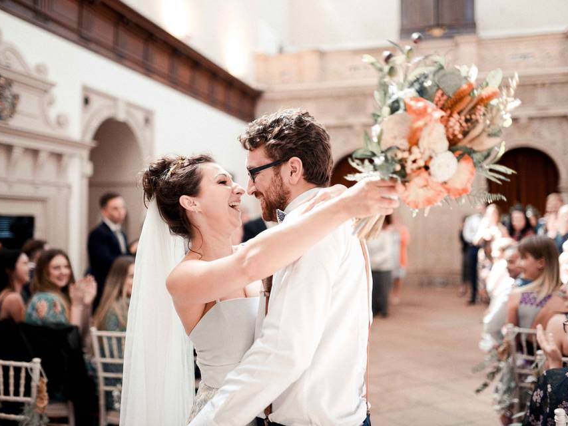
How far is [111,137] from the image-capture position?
8957 mm

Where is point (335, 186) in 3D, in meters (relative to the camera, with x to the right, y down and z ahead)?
(0.15, -0.08, 1.59)

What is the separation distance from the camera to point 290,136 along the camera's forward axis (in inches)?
62.9

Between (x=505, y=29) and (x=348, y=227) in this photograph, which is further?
(x=505, y=29)

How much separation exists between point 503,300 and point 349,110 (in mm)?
9703

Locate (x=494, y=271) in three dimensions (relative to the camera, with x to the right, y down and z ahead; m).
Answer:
(1.99, 0.55, 5.17)

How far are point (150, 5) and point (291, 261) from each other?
8802mm

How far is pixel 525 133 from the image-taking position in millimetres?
12346

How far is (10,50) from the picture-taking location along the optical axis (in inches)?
228

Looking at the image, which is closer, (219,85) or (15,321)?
(15,321)

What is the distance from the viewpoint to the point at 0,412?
3405 mm

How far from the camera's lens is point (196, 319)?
176cm

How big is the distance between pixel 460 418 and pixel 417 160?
3.61m

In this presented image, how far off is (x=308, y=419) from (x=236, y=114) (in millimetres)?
11364

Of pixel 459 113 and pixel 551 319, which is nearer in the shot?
pixel 459 113

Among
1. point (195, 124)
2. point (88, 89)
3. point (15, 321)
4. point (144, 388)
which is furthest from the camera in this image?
point (195, 124)

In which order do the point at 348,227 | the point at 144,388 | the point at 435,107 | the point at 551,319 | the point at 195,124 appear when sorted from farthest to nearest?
1. the point at 195,124
2. the point at 551,319
3. the point at 144,388
4. the point at 348,227
5. the point at 435,107

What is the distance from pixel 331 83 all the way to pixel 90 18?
683 centimetres

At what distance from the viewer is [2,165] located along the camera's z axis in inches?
231

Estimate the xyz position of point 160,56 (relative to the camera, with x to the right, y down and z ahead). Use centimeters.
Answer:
(-213, -268, 923)

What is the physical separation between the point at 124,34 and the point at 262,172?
744cm

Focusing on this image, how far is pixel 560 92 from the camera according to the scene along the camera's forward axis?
1196 centimetres

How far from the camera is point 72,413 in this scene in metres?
3.30
